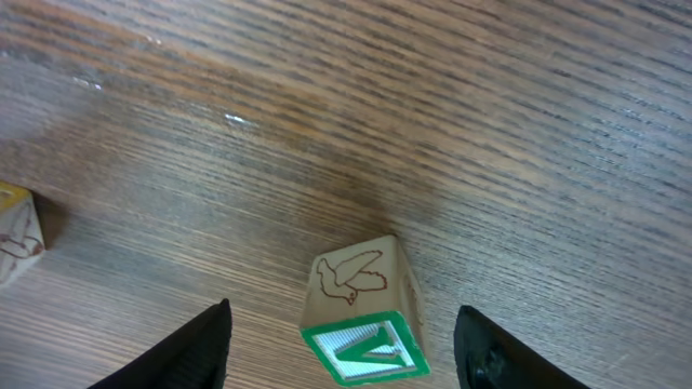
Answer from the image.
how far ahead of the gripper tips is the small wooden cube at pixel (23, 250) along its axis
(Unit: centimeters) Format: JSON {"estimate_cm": 3.0}
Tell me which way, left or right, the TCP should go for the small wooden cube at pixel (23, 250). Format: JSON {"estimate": "left"}
